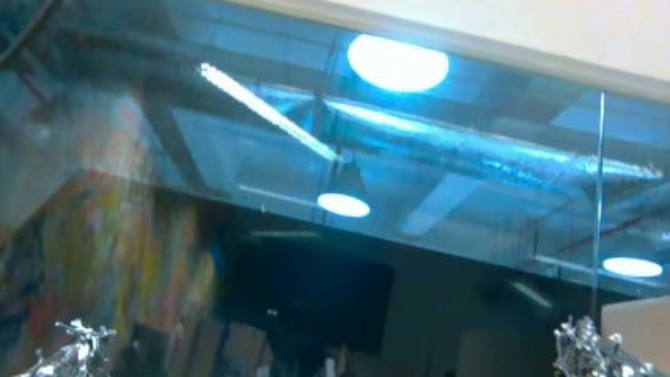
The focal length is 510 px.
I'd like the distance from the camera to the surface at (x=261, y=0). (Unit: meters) I'd estimate 1.223 meters.
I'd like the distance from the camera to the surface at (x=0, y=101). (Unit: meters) I'd estimate 1.225 meters.
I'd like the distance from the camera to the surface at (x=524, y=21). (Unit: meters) I'd estimate 1.207 meters.
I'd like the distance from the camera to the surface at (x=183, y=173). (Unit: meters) I'd estimate 1.230 meters.
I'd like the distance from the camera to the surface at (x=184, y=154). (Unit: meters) I'd estimate 1.244 meters.
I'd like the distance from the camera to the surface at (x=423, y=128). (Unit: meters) I'd estimate 1.287 meters.
